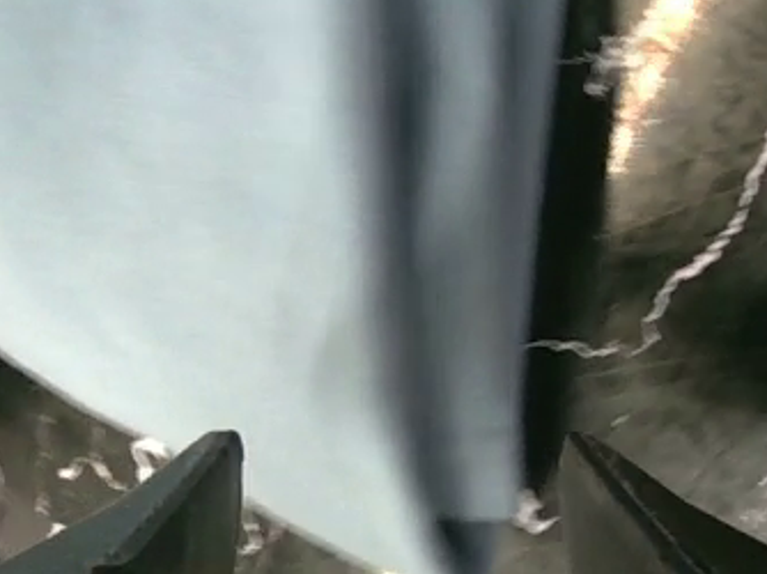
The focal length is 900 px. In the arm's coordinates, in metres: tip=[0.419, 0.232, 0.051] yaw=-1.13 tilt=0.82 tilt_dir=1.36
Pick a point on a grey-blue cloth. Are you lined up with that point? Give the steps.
Grey-blue cloth: pixel (187, 51)
Where the gripper would land if lowered vertically: (469, 404)
Gap right in the picture ~ -0.053 m
Gap up in the picture ~ 0.059 m
Picture right, in the arm's axes = (cos(yaw), sin(yaw)) = (cos(-1.13), sin(-1.13)) = (0.427, -0.904)
Picture up, in the arm's axes = (-sin(yaw), cos(yaw)) = (0.904, 0.427)
Move = gap right * picture right + gap up * picture up = -0.053 * (0.427, -0.904) + 0.059 * (0.904, 0.427) = (0.031, 0.073) m
Goal = tip + move = (0.419, 0.232) + (0.031, 0.073) = (0.450, 0.305) m
Distance to move = sqrt(0.031**2 + 0.073**2) = 0.079 m
Lined up (within 0.02 m)? 0.079 >= 0.02, so no
